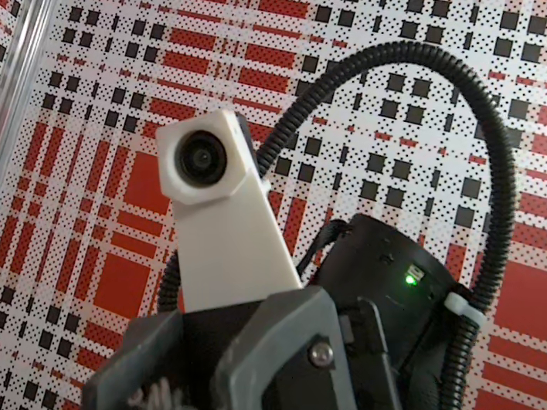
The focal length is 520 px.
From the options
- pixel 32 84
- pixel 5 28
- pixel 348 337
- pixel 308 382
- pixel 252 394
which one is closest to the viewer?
pixel 252 394

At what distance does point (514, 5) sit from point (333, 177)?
299 mm

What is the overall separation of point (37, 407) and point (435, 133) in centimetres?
63.2

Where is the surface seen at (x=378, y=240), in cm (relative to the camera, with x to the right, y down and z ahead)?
(4.8, 1.5, 27.9)

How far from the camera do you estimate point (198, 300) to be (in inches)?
8.66

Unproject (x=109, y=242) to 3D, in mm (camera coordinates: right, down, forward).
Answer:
(-235, 49, 718)

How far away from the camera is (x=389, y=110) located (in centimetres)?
70.7

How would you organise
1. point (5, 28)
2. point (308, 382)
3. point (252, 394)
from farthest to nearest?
point (5, 28) > point (308, 382) > point (252, 394)

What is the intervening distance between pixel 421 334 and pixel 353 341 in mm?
81

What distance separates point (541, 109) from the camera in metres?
0.696

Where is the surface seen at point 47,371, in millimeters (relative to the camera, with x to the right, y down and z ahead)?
(-320, 220, 711)

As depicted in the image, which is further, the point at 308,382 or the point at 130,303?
the point at 130,303

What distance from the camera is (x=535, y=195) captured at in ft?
2.266

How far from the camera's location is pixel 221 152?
20.3 centimetres

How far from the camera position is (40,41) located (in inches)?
29.05

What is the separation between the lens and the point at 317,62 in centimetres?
71.8

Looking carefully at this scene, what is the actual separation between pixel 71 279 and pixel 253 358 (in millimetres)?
649

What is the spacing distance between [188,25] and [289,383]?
64.8cm

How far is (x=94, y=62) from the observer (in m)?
0.740

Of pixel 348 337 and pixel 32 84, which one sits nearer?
pixel 348 337

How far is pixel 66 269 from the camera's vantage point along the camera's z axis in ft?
2.362

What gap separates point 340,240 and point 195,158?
11.2cm
